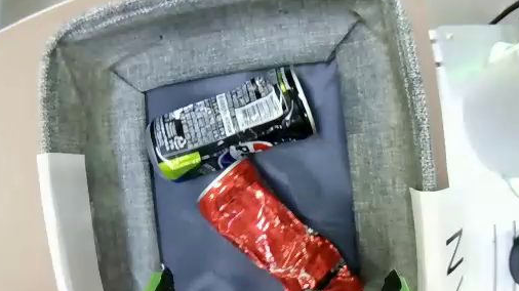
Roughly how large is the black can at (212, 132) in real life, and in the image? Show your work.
Real size ~ 11.1 cm
Edges: (150, 156), (305, 97)
Apparent size = sqrt((305 - 150)**2 + (156 - 97)**2) = 166 px
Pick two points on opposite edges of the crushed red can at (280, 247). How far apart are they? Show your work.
Real size ~ 4.2 cm
Edges: (260, 268), (305, 224)
Apparent size = sqrt((305 - 260)**2 + (268 - 224)**2) = 63 px
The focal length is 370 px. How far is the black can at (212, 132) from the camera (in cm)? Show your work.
Depth = focal length * real size / apparent size = 370 * 11.1 / 166 = 24.7 cm
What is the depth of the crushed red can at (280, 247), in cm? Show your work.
Depth = focal length * real size / apparent size = 370 * 4.2 / 63 = 24.7 cm
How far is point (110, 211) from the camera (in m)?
0.270
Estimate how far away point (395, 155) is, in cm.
23.8
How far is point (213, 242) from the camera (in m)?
0.291
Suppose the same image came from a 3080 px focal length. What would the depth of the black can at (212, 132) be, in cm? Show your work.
Depth = focal length * real size / apparent size = 3080 * 11.1 / 166 = 206.0 cm
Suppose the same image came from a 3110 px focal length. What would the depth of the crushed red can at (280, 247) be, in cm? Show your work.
Depth = focal length * real size / apparent size = 3110 * 4.2 / 63 = 207.3 cm
